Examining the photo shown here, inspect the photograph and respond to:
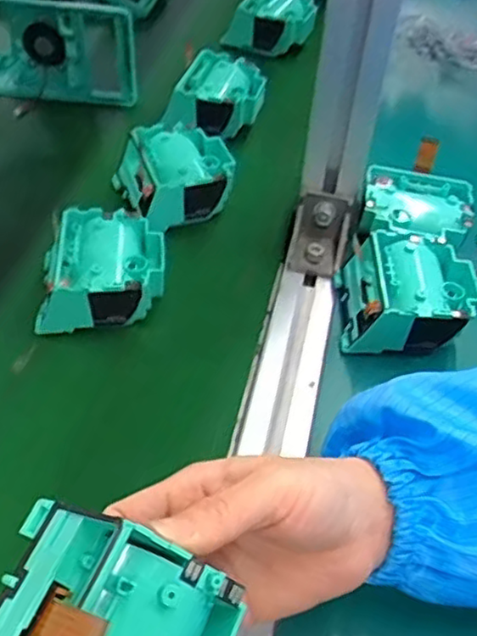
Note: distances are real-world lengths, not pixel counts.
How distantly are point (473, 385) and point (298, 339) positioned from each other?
13.7 cm

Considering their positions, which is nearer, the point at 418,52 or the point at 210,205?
the point at 210,205

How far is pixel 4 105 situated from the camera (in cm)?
60.0

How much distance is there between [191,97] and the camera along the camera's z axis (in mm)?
559

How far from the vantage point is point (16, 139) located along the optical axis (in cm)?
54.7

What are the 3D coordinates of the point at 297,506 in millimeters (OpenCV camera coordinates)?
(21, 67, 231)

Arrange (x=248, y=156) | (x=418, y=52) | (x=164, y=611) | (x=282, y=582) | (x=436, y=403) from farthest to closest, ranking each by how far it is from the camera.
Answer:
1. (x=418, y=52)
2. (x=248, y=156)
3. (x=436, y=403)
4. (x=282, y=582)
5. (x=164, y=611)

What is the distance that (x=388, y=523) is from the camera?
26.2cm

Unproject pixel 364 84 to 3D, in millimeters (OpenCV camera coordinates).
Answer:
(77, -141, 420)

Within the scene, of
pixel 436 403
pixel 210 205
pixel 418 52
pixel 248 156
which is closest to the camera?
pixel 436 403

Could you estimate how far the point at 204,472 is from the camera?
0.26m

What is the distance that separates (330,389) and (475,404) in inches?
4.76

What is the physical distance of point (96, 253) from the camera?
1.364 ft

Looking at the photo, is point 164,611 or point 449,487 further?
point 449,487

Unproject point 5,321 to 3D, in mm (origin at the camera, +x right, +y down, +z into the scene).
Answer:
(-152, 4, 440)

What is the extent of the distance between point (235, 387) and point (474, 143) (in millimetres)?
384

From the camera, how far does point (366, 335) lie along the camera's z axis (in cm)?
39.9

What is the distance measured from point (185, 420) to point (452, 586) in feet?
0.67

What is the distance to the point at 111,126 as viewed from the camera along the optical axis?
62.4cm

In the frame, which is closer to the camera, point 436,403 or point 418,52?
point 436,403

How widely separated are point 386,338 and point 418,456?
0.14 metres

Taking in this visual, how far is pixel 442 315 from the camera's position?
0.39m

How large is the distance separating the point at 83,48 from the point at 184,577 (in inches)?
19.76
